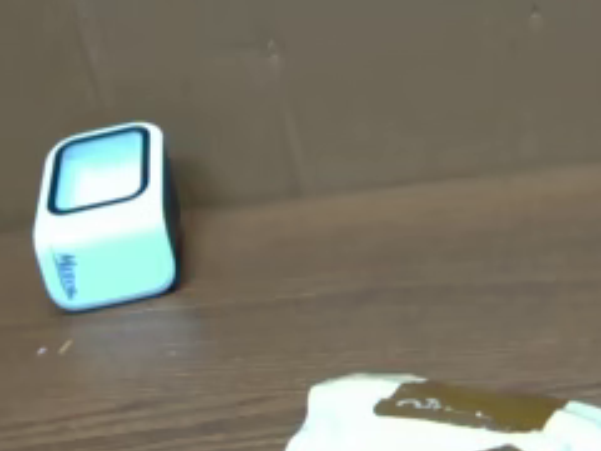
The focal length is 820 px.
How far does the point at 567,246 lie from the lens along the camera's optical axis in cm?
50.1

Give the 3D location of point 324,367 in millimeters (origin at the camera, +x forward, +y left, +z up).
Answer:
(441, -13, -77)

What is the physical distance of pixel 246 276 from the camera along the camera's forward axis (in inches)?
21.88

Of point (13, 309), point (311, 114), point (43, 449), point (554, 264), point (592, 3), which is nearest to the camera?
point (43, 449)

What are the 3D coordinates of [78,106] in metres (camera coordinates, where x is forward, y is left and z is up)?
(0.666, 0.181, 0.097)

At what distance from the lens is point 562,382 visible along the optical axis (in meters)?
0.387

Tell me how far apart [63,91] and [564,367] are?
17.90 inches

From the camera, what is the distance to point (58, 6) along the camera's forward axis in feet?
2.062

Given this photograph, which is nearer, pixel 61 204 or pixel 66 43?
pixel 61 204

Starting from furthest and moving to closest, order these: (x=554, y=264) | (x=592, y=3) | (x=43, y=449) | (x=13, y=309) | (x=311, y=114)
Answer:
(x=311, y=114) → (x=13, y=309) → (x=592, y=3) → (x=554, y=264) → (x=43, y=449)

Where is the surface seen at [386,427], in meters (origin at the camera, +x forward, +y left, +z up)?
(0.346, -0.037, -0.086)

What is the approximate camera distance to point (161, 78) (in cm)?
63.8

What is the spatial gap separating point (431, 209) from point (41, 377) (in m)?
0.289

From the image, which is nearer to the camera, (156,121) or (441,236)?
(441,236)

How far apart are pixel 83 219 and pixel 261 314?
0.446 ft

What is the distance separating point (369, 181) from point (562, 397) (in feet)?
0.968

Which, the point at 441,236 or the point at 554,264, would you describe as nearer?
the point at 554,264

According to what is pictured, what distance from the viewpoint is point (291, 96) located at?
622 mm

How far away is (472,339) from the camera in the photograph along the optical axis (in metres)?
0.434

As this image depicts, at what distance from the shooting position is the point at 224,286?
548 millimetres

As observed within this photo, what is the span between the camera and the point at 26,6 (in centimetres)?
63.4

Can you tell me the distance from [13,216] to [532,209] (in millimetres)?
455

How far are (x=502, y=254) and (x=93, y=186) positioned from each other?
27.8cm
